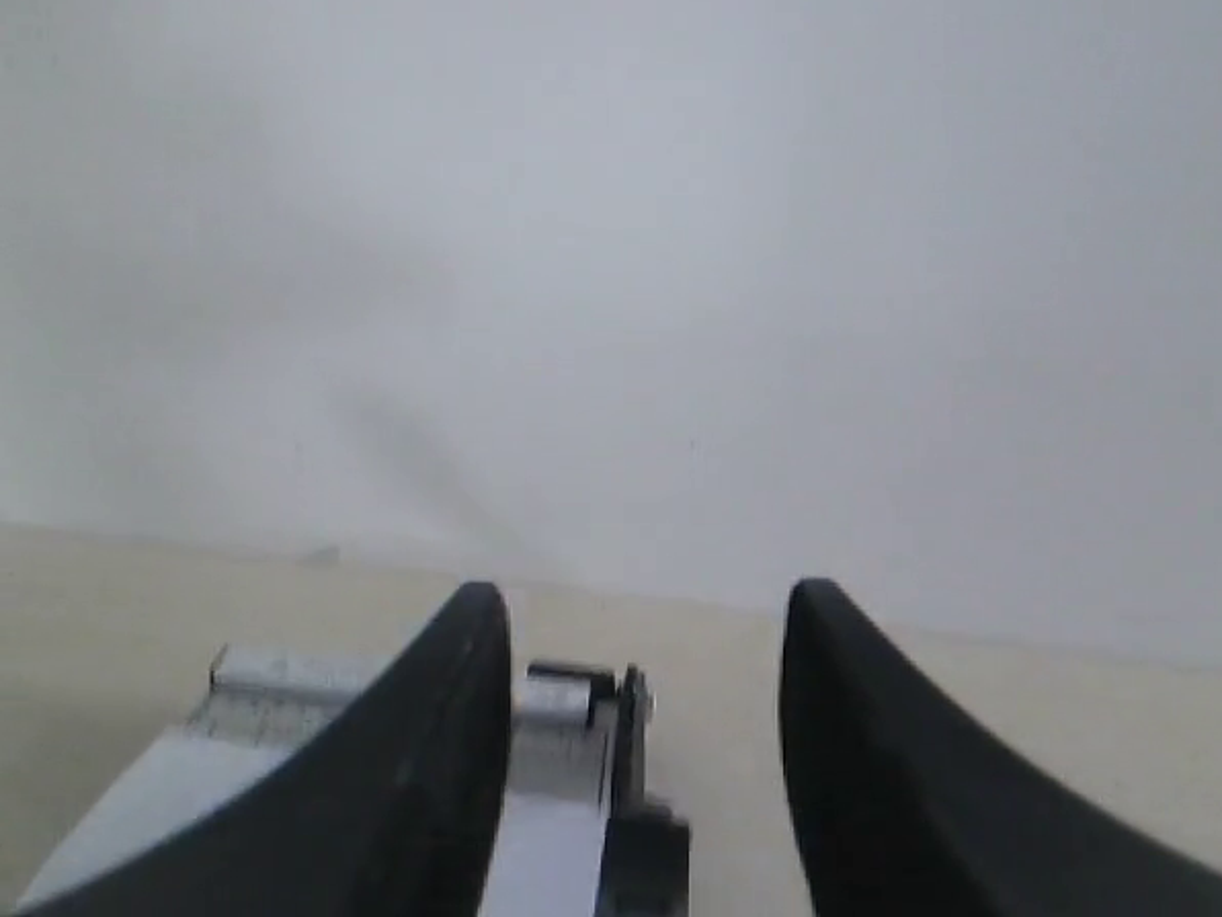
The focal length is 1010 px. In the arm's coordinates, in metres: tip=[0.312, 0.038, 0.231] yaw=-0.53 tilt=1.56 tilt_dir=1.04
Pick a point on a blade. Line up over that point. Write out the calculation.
Blade: pixel (646, 835)
Where the gripper would land: below the picture
Gap right in the picture: about 0.008 m
Gap up in the picture: about 0.077 m
Picture right, in the arm's axes = (cos(yaw), sin(yaw)) = (cos(-0.53), sin(-0.53)) = (0.863, -0.506)
Picture up, in the arm's axes = (-sin(yaw), cos(yaw)) = (0.506, 0.863)
Move = gap right * picture right + gap up * picture up = 0.008 * (0.863, -0.506) + 0.077 * (0.506, 0.863) = (0.046, 0.062) m
New position = tip + move = (0.312, 0.038) + (0.046, 0.062) = (0.358, 0.100) m
Distance to move = sqrt(0.046^2 + 0.062^2) = 0.077 m
Lined up already (within 0.02 m)? 0.077 >= 0.02, so no
